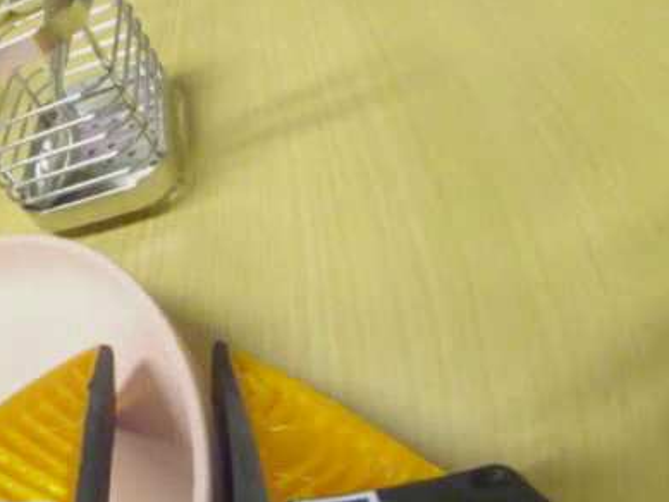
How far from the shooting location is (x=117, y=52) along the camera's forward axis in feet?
0.65

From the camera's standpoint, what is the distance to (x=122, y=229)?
21.3 cm

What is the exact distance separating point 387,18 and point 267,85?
78 millimetres

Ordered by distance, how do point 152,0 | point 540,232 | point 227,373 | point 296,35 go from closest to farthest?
point 227,373 < point 540,232 < point 296,35 < point 152,0

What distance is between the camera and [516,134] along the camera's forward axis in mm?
201

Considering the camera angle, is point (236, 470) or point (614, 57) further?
point (614, 57)

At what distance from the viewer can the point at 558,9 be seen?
9.50 inches

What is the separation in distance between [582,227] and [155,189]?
157mm

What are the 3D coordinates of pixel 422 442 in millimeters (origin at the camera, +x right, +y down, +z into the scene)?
(26, 58, 141)

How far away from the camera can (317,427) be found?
4.62 inches

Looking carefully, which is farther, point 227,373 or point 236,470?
point 227,373

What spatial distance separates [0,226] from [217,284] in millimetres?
131

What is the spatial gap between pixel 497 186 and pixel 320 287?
7.2cm

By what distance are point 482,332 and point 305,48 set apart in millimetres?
185

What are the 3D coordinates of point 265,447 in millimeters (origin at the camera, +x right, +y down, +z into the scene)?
(-11, 46, 109)

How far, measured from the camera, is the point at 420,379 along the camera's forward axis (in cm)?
15.3

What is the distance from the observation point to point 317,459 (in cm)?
10.5

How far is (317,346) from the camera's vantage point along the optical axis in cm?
16.6

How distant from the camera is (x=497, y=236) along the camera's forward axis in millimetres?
177

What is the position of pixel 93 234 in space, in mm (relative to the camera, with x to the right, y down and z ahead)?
(-96, -6, 213)

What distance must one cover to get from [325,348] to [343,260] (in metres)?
0.04

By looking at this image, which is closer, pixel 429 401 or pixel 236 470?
pixel 236 470

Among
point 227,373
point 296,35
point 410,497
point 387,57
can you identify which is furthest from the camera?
point 296,35
